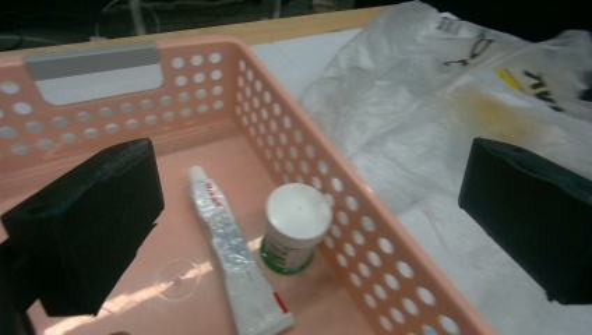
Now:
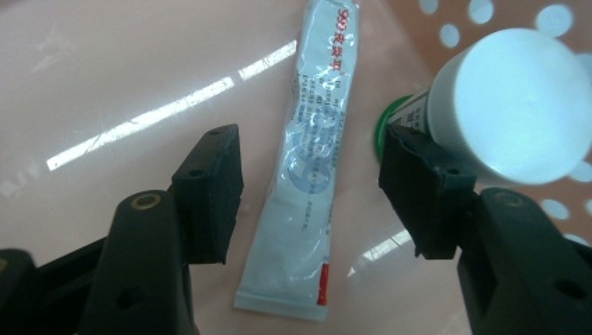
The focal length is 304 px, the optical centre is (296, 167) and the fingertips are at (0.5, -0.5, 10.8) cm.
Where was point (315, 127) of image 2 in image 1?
[225, 233]
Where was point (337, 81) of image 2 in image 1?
[222, 210]
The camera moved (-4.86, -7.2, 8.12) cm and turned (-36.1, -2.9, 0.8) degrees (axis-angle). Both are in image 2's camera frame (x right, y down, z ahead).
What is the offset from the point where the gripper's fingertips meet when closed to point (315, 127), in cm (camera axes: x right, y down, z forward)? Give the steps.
Match in image 1: (225, 233)
Lens distortion: small
With the camera's turn undone = (225, 233) rotated by (36.1, 2.9, -0.8) degrees = (237, 34)
Parallax in y = 34 - 127 = -93 px
Pixels from centre = 34 - 167 = -133 px
Depth = (focal length * move down - pixels from centre * move ahead) / parallax = (304 * (-7.2) - (-133) * 8.12) / (-93) = (-2188.8 - (-1079.96)) / (-93) = -1108.84 / (-93) = 11.9 cm
Right of the camera = (x - centre x) * depth / focal length = (315 - 296) * 11.9 / 304 = 0.7 cm
Down from the camera = (y - centre y) * depth / focal length = (127 - 167) * 11.9 / 304 = -1.6 cm
From the fingertips = (right, down, depth) - fingertips = (0.7, -1.6, 11.9) - (0.5, -0.5, 10.8) = (0.2, -1.1, 1.1) cm
Would the fingertips close on that exact spot? maybe
